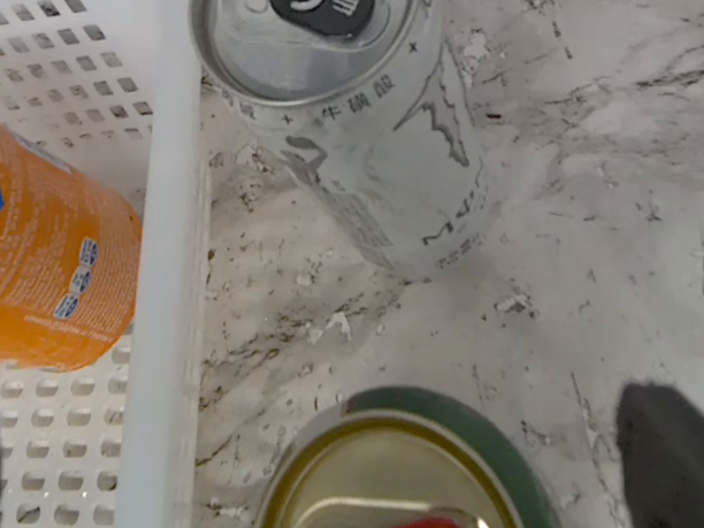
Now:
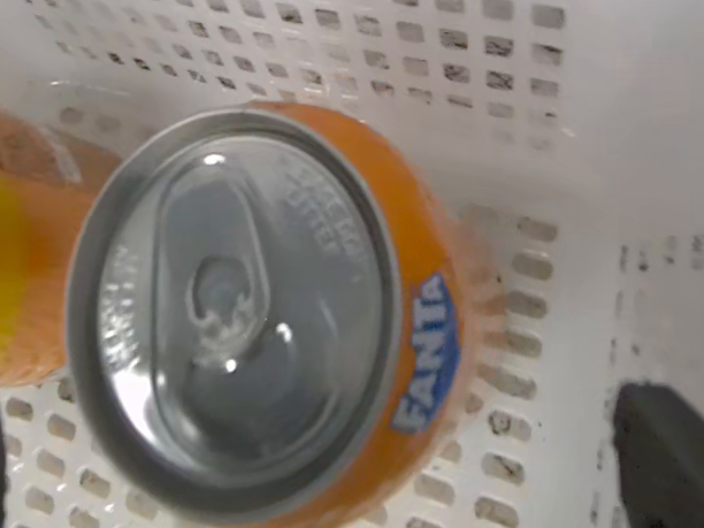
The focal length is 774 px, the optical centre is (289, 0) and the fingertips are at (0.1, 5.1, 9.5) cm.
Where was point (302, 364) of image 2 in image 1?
out of view
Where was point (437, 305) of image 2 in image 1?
out of view
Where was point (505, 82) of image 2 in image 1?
[106, 88]
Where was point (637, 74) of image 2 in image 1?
[160, 50]
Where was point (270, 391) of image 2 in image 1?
out of view
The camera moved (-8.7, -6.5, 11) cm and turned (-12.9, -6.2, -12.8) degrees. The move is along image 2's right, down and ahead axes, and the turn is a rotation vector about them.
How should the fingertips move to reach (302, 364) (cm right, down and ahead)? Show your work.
In image 1: out of view, so can't triangulate
Depth ≈ 10.8 cm
Right of the camera ≈ 0.2 cm
Down from the camera ≈ 4.7 cm
Offset = (right, down, depth) - fingertips = (0.2, 4.7, 10.8) - (0.1, 5.1, 9.5) = (0.1, -0.4, 1.3) cm
Between the fingers? maybe
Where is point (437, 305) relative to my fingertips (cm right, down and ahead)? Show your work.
In image 1: out of view, so can't triangulate
Depth ≈ 11.6 cm
Right of the camera ≈ 2.2 cm
Down from the camera ≈ 4.3 cm
Offset = (right, down, depth) - fingertips = (2.2, 4.3, 11.6) - (0.1, 5.1, 9.5) = (2.1, -0.8, 2.1) cm
Between the fingers? no
